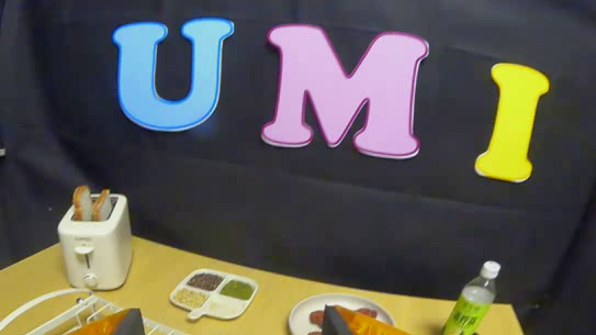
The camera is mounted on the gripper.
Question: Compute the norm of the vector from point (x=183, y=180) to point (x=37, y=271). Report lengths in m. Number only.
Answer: 0.448

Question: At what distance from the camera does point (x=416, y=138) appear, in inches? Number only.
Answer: 30.8

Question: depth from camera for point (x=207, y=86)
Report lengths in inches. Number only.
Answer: 32.1

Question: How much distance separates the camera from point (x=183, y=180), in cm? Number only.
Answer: 87.5

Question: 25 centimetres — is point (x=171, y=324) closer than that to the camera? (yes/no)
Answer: no

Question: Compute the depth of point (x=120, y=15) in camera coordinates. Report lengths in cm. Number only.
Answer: 80.1

